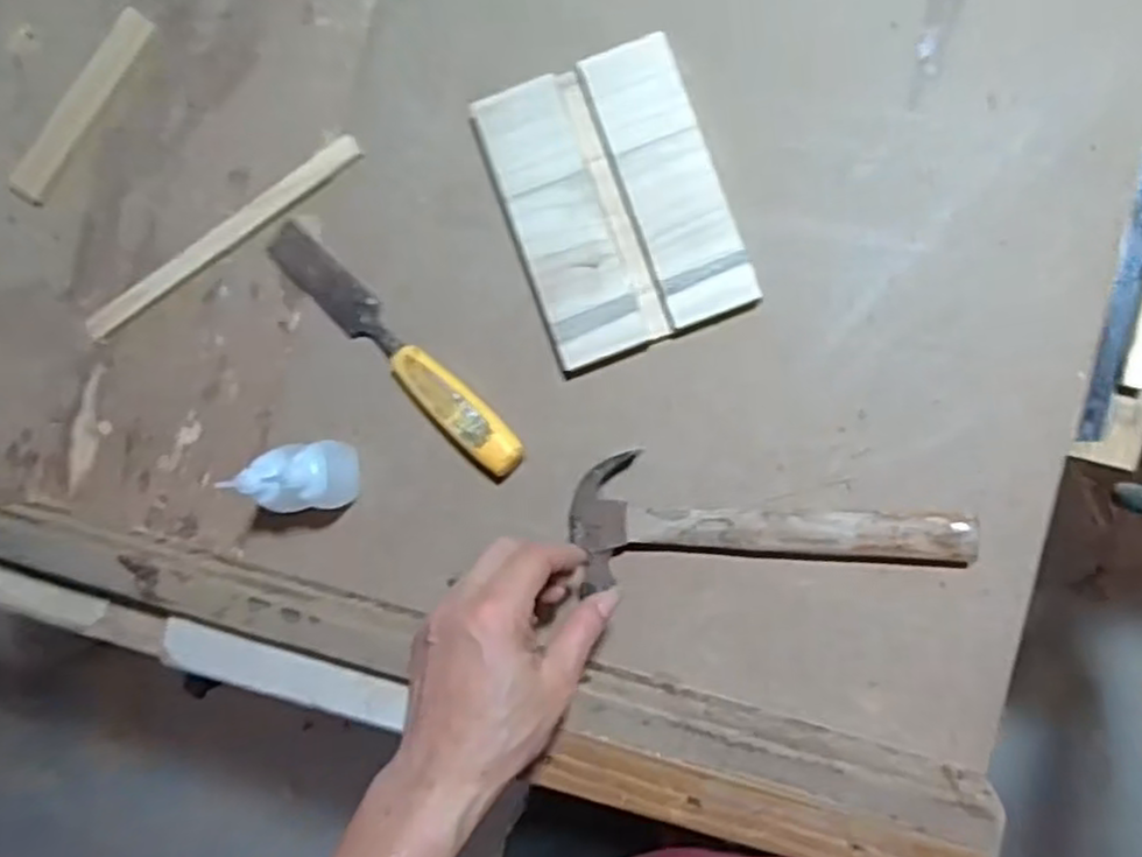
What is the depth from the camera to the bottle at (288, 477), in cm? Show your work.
Edges: (216, 486), (360, 476)
Real size parallel to the image plane ≈ 9.4 cm
Size in the image = √((360 - 216)² + (486 - 476)²) = 144 px
Focal length ≈ 850 px
Distance = focal length · real size / size in the image = 850 · 9.4 / 144 = 55.5 cm
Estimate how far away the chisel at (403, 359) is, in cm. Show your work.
Edges: (277, 231), (516, 470)
Real size parallel to the image plane ≈ 23.2 cm
Size in the image = √((516 - 277)² + (470 - 231)²) = 338 px
Distance = focal length · real size / size in the image = 850 · 23.2 / 338 = 58.3 cm
